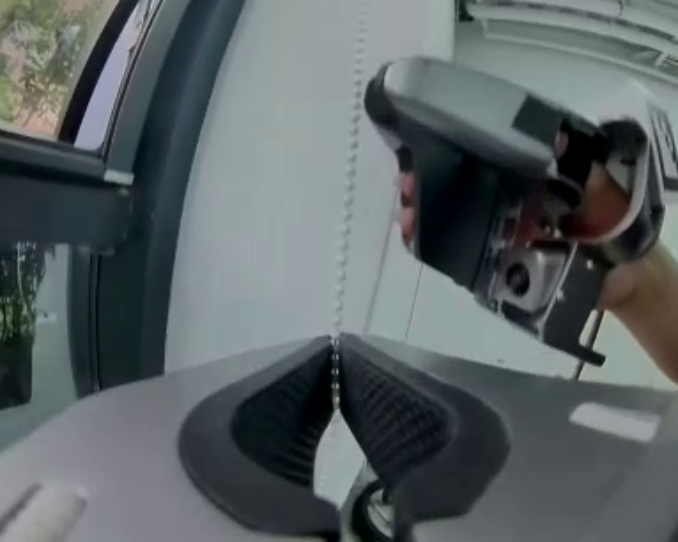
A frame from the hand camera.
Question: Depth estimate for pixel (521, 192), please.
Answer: Pixel (521, 192) is at a depth of 11.5 cm.

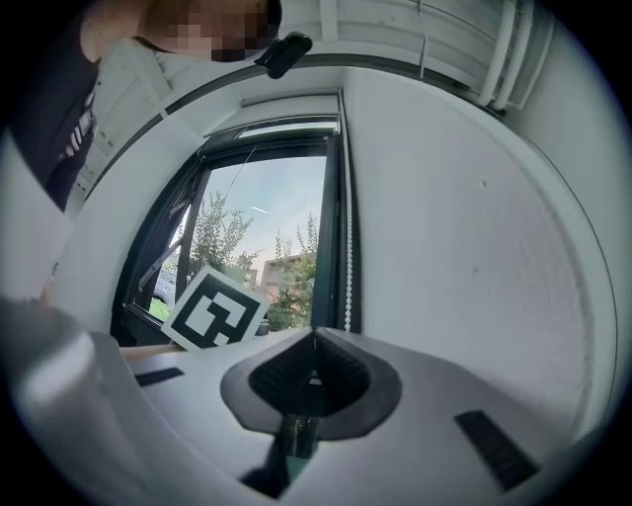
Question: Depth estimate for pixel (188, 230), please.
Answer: Pixel (188, 230) is at a depth of 54.4 cm.

